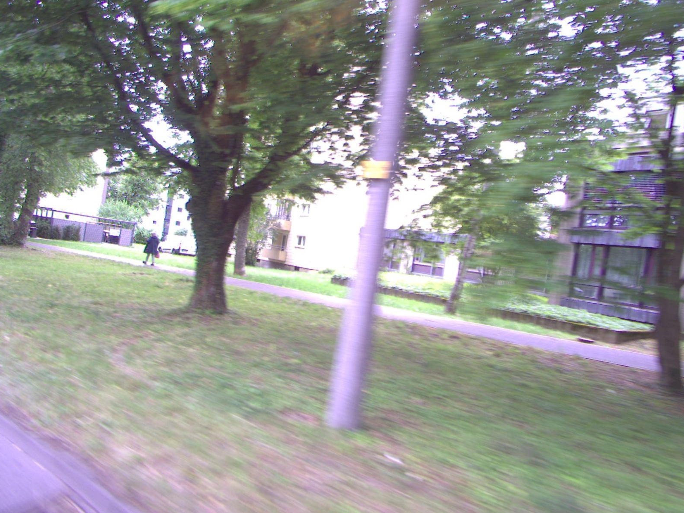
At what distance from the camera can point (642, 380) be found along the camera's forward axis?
7759mm

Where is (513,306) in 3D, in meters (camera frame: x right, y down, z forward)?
(1.22, 0.34, 2.94)

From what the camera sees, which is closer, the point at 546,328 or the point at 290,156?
the point at 290,156

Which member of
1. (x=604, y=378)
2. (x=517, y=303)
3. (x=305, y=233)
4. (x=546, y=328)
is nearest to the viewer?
(x=517, y=303)

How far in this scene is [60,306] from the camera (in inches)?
317

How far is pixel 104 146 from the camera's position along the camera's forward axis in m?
6.52

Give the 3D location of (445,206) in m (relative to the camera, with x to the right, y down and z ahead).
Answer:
(2.51, -1.16, 10.22)

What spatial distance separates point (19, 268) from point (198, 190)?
995cm

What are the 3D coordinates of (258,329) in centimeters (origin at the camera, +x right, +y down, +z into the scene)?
(-160, 135, 824)

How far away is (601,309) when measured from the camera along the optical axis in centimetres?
1803

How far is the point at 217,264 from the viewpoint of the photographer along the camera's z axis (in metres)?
8.84

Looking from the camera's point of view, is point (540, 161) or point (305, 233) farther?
point (305, 233)

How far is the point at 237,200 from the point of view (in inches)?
342

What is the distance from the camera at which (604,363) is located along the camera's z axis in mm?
8871

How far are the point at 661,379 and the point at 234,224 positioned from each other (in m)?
8.72

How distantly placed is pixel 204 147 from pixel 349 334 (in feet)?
15.9

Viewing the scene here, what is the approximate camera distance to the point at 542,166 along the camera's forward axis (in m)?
2.92

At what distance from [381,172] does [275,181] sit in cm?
506

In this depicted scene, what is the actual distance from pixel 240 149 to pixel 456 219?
4365mm

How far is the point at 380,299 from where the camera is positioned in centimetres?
362

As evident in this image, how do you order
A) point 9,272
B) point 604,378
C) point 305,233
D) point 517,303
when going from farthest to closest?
point 305,233
point 9,272
point 604,378
point 517,303

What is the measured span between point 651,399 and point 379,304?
6033 mm

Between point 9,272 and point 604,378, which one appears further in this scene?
point 9,272
